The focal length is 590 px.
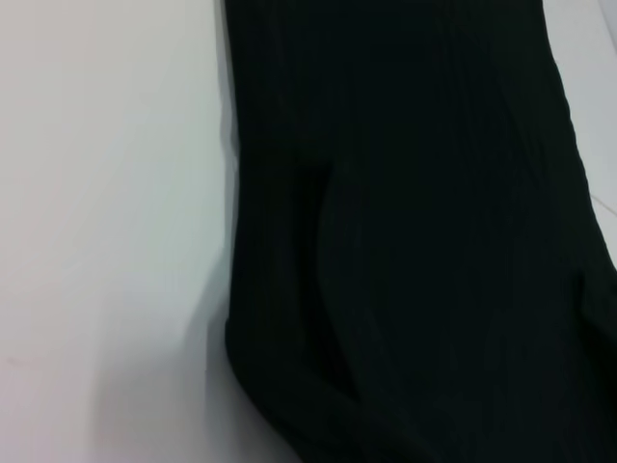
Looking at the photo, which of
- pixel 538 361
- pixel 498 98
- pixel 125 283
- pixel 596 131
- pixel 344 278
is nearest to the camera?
pixel 125 283

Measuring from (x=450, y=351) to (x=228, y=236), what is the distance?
0.16m

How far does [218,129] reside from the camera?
0.877 feet

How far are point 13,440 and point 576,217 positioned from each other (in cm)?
53.3

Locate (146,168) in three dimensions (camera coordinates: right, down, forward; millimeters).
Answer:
(-61, -26, 232)

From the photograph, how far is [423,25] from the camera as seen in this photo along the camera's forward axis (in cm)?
46.3

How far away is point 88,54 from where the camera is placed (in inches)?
9.09

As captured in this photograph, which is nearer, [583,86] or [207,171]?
[207,171]

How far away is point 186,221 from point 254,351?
2.31 inches

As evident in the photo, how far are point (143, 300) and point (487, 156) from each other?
0.34m

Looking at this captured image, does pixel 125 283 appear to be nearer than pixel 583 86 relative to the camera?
Yes

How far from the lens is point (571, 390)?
1.404 ft

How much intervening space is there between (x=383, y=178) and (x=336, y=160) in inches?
2.03

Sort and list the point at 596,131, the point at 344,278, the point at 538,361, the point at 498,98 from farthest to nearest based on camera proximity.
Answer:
the point at 596,131, the point at 498,98, the point at 538,361, the point at 344,278

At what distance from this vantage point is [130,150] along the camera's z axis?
0.751 feet

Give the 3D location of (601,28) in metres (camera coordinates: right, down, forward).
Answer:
(0.510, -0.353, 1.011)

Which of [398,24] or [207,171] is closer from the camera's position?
[207,171]

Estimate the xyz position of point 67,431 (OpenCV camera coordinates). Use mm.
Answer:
(-70, 59, 177)

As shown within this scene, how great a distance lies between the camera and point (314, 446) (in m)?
0.24

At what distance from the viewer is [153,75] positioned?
25.1 centimetres

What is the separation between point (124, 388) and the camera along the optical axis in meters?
0.19

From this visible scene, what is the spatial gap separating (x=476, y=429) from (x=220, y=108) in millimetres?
222

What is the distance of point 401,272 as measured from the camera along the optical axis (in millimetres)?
329
